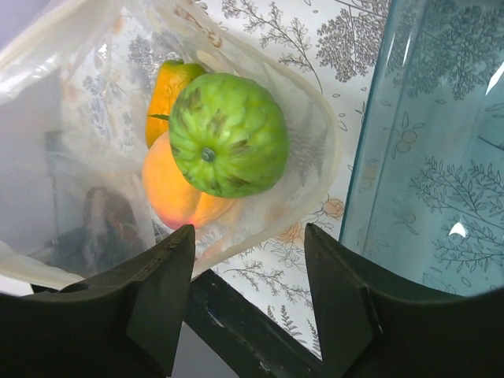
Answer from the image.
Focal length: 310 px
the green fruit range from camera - 15.8cm
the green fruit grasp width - 6.7cm
